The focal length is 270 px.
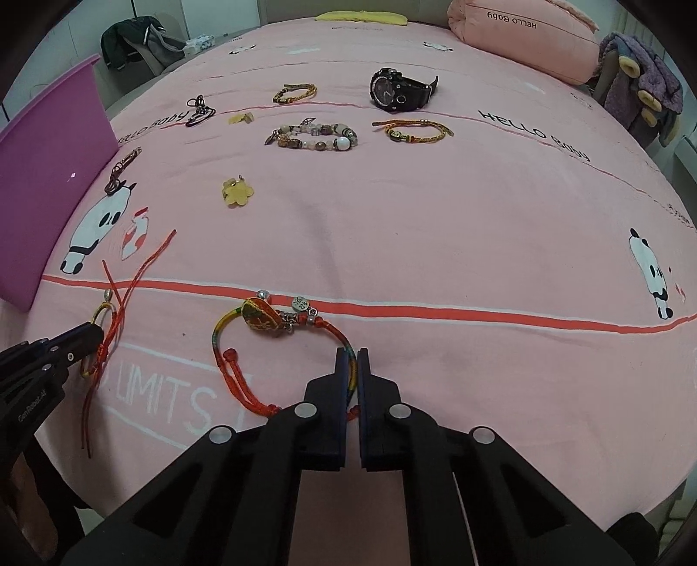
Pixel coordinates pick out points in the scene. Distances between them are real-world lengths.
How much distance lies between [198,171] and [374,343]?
20.5 centimetres

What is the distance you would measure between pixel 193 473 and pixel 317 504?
63 millimetres

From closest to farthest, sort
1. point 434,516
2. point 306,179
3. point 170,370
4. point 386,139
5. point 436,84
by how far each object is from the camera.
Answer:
point 434,516, point 170,370, point 306,179, point 386,139, point 436,84

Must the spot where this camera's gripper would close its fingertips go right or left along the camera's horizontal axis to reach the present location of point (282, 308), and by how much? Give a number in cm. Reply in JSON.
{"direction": "left", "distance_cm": 3.5}

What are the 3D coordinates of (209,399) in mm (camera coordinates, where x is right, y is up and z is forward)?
(-67, -49, 109)

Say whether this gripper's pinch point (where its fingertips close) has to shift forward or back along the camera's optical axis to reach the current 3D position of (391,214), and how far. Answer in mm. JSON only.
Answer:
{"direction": "forward", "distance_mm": 28}

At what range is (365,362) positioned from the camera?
10.8cm

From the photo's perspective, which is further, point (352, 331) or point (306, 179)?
point (306, 179)

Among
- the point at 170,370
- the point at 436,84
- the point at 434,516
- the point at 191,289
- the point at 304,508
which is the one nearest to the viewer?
the point at 434,516

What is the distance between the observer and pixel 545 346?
116mm

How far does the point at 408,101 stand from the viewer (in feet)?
0.753

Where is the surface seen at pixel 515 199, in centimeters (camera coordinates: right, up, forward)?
(12.8, 7.6, 16.9)

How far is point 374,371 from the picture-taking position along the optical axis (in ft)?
0.377

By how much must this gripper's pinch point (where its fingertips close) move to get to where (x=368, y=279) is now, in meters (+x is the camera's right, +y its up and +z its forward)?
(0.008, 0.045, 0.007)

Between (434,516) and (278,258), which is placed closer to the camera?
(434,516)

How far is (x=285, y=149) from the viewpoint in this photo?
0.636 feet

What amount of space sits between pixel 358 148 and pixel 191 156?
16.4 cm

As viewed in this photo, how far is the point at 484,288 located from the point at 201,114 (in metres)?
0.382

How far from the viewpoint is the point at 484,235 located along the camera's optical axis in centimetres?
15.0

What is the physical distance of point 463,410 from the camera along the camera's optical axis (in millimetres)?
106

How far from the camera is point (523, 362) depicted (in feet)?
0.371

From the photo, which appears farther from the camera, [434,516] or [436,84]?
[436,84]

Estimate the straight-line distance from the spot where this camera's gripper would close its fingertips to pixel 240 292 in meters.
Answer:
0.071

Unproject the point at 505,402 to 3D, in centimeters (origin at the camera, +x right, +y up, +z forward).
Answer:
(7.4, -5.0, 10.5)

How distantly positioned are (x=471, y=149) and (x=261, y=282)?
0.211 m

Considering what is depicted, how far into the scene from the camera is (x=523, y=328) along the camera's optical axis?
0.399 ft

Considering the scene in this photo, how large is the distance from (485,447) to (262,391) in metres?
0.093
